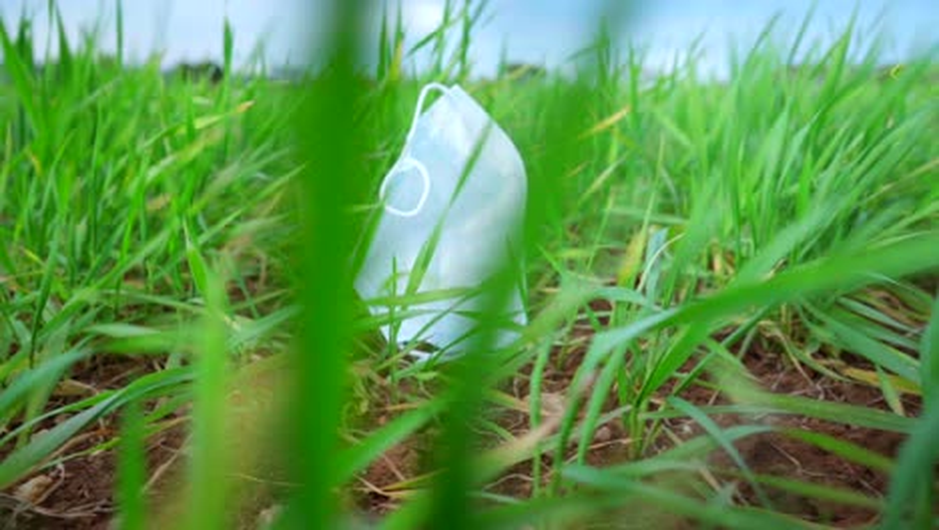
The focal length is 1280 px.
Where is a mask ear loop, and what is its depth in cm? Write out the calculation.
Pixel: (410, 159)
Edges: (398, 215), (430, 83)
Size in pixels = sqrt((430 - 398)^2 + (215 - 83)^2) = 136 px
True size ≈ 7.8 cm
Distance from the camera = focal length * true size / size in pixels = 1280 * 7.8 / 136 = 73.4 cm
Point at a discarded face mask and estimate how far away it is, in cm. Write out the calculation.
Pixel: (448, 229)
Edges: (428, 356), (462, 91)
Size in pixels = sqrt((462 - 428)^2 + (356 - 91)^2) = 267 px
True size ≈ 15.5 cm
Distance from the camera = focal length * true size / size in pixels = 1280 * 15.5 / 267 = 74.3 cm
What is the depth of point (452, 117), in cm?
76.4
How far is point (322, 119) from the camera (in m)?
0.329
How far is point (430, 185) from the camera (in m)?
0.756
